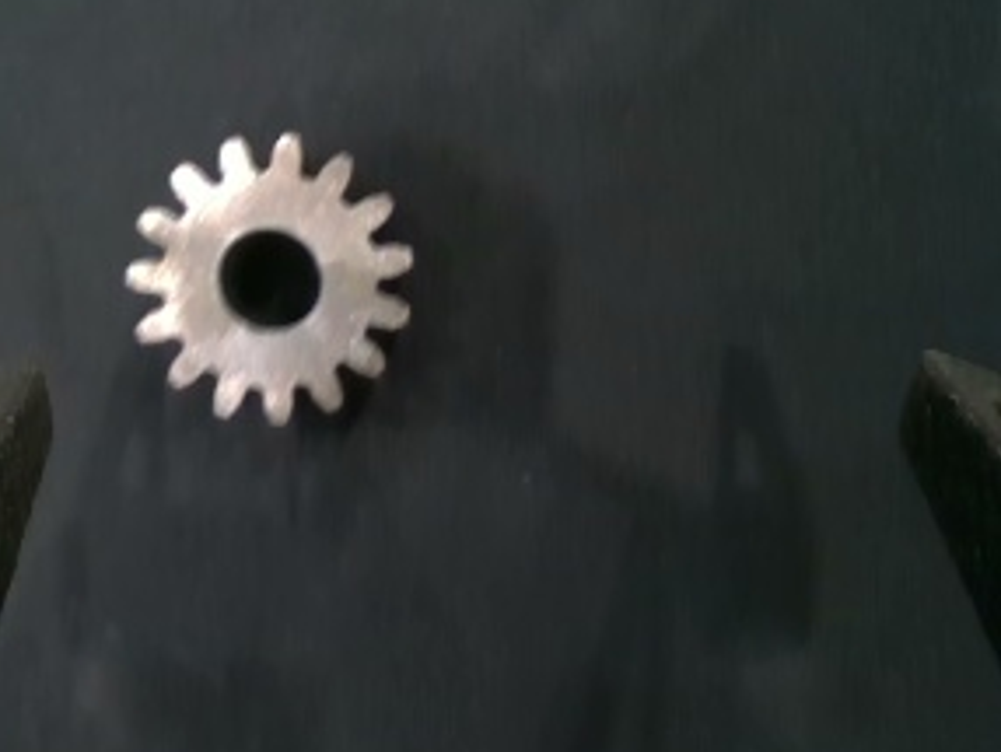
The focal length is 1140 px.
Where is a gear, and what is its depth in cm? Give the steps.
Pixel: (274, 351)
Endpoints: (172, 183), (365, 376)
Size in the image = √((365 − 172)² + (376 − 183)²) = 273 px
Physical size ≈ 4.0 cm
Depth = focal length × physical size / size in the image = 1140 × 4.0 / 273 = 16.7 cm
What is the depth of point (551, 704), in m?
0.203
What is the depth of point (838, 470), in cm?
19.5
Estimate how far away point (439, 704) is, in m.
0.203
